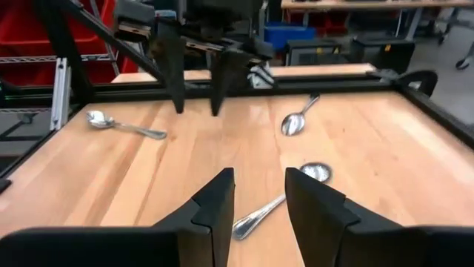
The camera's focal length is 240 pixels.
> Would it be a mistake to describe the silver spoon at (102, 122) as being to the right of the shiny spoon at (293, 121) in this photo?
yes
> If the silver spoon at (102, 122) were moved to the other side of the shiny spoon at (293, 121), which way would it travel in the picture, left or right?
right
